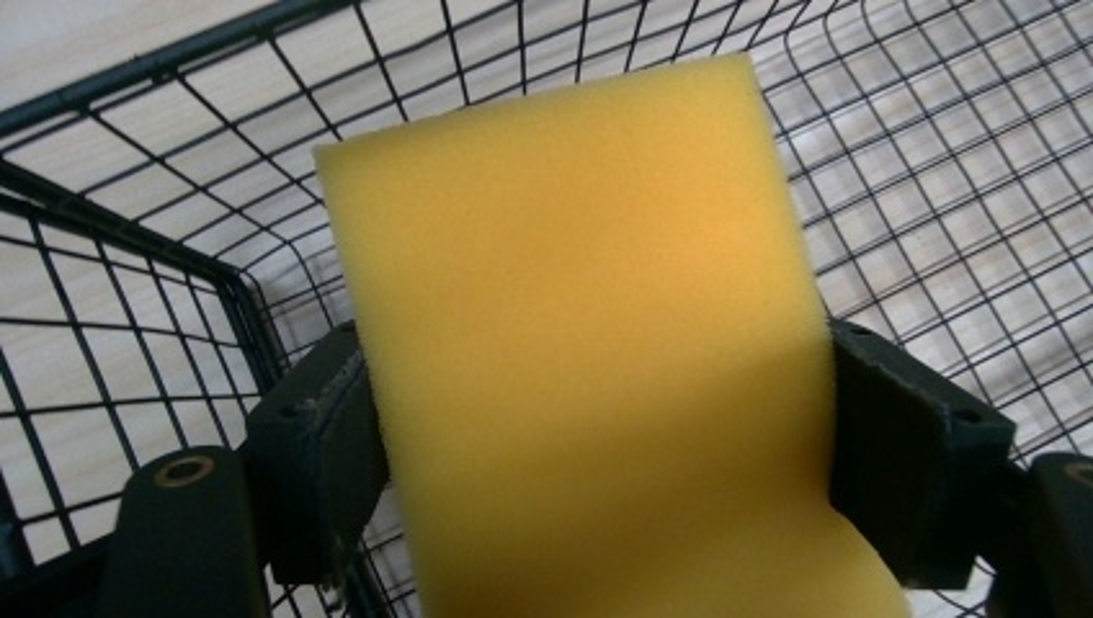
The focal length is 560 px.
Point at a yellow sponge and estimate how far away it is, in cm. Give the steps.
Location: (589, 315)
Endpoints: (384, 433), (823, 329)
Apparent size = √((823 - 384)² + (433 - 329)²) = 451 px
Physical size ≈ 6.6 cm
Distance from the camera = focal length × physical size / apparent size = 560 × 6.6 / 451 = 8.2 cm
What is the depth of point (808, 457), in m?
0.083
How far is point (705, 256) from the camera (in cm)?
8.0
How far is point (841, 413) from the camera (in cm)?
8.3
